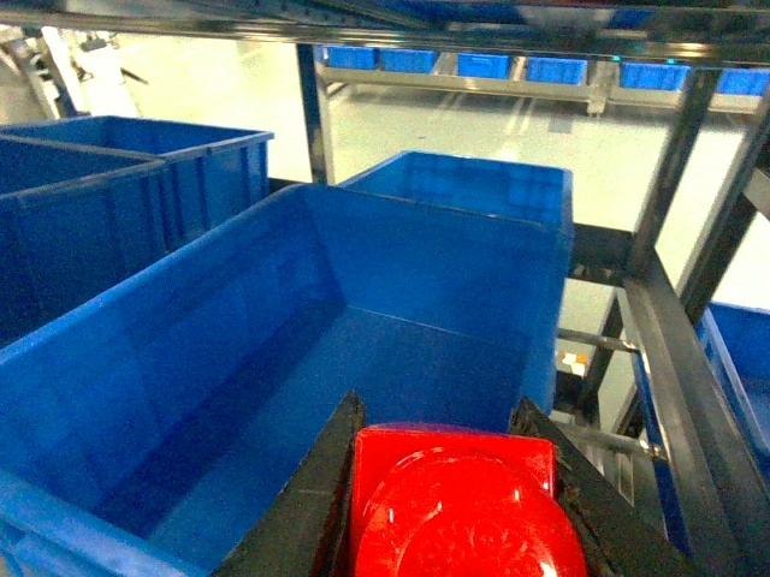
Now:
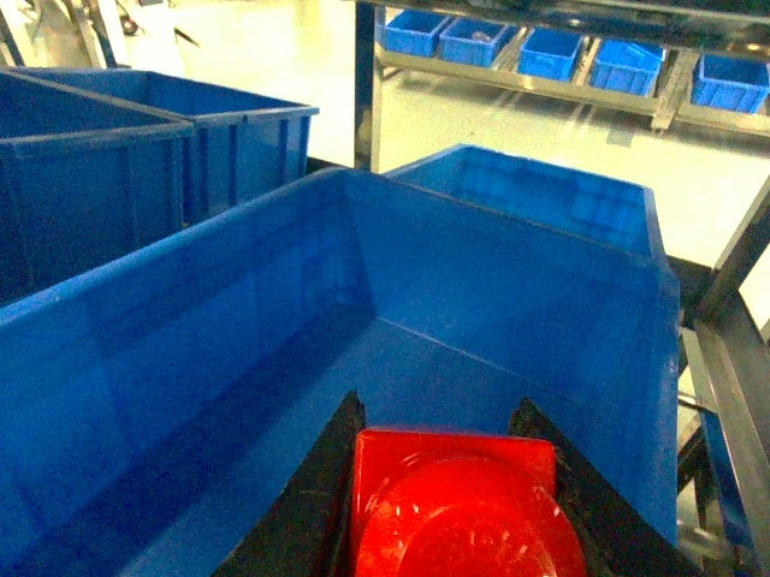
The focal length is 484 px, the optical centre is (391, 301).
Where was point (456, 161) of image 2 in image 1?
[402, 167]
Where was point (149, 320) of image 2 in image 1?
[165, 319]
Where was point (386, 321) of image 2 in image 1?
[354, 307]
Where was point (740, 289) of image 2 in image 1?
[656, 248]
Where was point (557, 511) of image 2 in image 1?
on the gripper
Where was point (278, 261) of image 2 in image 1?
[258, 266]
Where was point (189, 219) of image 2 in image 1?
[169, 242]
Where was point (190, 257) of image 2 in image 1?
[190, 268]
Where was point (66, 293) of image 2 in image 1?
[106, 301]
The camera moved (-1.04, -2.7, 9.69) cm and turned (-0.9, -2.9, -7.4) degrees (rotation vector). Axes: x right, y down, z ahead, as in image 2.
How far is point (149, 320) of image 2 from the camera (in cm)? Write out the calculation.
Same point in image 1: (165, 319)
Lens distortion: small
Corrected for the turn = (165, 319) rotated by (0.9, 2.9, 7.4) degrees = (194, 284)
Shift in x = 194 - 149 = 45 px
Pixels from centre = 194 - 391 = -197 px
Depth = (focal length * move right - pixels from centre * move ahead) / shift = (484 * (-1.04) - (-197) * 9.69) / 45 = (-503.36 - (-1908.93)) / 45 = 1405.57 / 45 = 31.2 cm
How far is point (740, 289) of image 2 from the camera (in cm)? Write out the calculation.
Same point in image 1: (656, 248)
Lens distortion: small
Corrected for the turn = (656, 248) rotated by (0.9, 2.9, 7.4) degrees = (694, 276)
Shift in x = 694 - 740 = -46 px
Pixels from centre = 694 - 391 = 303 px
Depth = (focal length * move right - pixels from centre * move ahead) / shift = (484 * (-1.04) - 303 * 9.69) / (-46) = (-503.36 - 2936.07) / (-46) = -3439.43 / (-46) = 74.8 cm
